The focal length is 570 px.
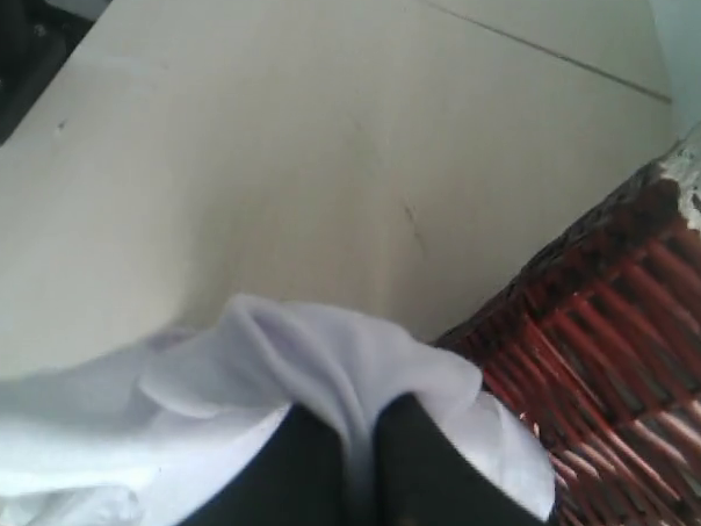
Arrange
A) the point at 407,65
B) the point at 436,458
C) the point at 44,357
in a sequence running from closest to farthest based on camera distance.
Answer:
the point at 436,458
the point at 44,357
the point at 407,65

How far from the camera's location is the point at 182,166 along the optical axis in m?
0.494

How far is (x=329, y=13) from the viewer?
646mm

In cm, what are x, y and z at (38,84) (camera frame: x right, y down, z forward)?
(-26.9, -15.4, 49.2)

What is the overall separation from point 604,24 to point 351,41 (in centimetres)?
36.2

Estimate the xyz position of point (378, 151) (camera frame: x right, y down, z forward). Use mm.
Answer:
(28, -111, 563)

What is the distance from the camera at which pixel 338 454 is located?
83 millimetres

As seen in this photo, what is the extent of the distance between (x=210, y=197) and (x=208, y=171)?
0.028 metres

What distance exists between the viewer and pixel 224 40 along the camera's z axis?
0.580m

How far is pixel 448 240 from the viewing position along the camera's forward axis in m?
0.529

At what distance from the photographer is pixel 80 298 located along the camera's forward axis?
1.359 ft

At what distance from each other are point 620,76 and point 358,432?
2.451 feet

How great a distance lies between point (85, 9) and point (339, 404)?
0.617 metres

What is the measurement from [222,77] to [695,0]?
54.8 cm

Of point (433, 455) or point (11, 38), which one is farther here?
point (11, 38)

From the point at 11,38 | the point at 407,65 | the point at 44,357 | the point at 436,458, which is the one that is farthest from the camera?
the point at 407,65

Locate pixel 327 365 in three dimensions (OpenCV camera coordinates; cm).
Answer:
(-0.4, 1.9, 10.6)

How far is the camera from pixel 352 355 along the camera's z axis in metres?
0.110

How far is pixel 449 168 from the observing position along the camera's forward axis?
0.575 metres

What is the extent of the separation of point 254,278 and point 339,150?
0.166 metres

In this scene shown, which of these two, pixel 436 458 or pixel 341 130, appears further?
pixel 341 130

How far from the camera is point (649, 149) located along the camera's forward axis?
2.137ft

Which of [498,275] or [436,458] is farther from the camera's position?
[498,275]
